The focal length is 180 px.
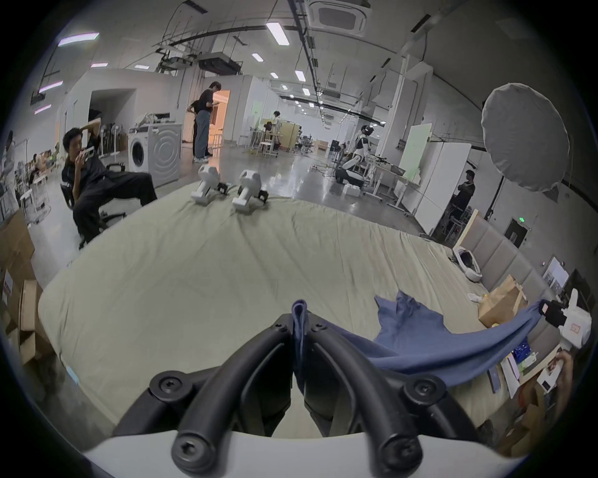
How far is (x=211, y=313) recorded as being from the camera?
1.117 feet

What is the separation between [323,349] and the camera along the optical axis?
0.072 meters

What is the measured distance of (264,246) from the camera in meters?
0.589

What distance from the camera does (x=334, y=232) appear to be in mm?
802

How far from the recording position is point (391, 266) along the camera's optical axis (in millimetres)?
668

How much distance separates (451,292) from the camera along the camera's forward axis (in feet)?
1.973

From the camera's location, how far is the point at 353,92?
17.089ft

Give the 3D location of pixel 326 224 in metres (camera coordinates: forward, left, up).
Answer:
(0.855, -0.136, 0.076)

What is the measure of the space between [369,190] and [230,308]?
14.351 ft

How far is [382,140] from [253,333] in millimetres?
6519

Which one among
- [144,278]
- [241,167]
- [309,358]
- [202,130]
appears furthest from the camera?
[241,167]

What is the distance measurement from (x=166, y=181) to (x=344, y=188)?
311.0 centimetres

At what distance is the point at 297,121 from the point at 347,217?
6.707 m

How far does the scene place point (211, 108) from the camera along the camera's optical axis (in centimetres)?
259.0

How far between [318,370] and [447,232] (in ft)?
14.720

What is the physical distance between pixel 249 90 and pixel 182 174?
499.7 centimetres

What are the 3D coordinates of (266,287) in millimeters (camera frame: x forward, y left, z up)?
(446, 86, -124)

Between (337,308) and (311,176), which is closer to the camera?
(337,308)

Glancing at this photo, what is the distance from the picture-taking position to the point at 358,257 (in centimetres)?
66.8

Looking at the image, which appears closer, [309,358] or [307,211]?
[309,358]

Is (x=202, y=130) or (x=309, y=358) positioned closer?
(x=309, y=358)

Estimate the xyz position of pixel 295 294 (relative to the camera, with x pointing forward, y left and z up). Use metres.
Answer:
(0.450, 0.010, -0.144)

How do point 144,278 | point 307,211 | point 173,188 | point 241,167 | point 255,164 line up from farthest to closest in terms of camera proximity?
point 255,164
point 241,167
point 173,188
point 307,211
point 144,278
